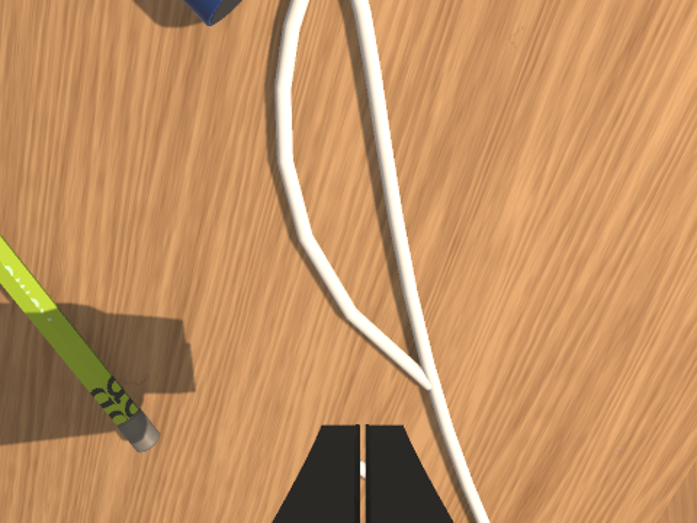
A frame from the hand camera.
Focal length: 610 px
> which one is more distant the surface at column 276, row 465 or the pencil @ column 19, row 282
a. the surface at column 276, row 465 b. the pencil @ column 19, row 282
a. the surface at column 276, row 465
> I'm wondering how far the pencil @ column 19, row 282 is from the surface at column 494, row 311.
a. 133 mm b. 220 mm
a. 133 mm
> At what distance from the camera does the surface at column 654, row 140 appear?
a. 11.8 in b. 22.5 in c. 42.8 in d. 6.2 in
d. 6.2 in
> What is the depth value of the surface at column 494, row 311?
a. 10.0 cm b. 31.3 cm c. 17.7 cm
c. 17.7 cm
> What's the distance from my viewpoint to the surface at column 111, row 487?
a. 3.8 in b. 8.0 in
b. 8.0 in
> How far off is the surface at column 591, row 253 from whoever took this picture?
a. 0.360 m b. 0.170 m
b. 0.170 m
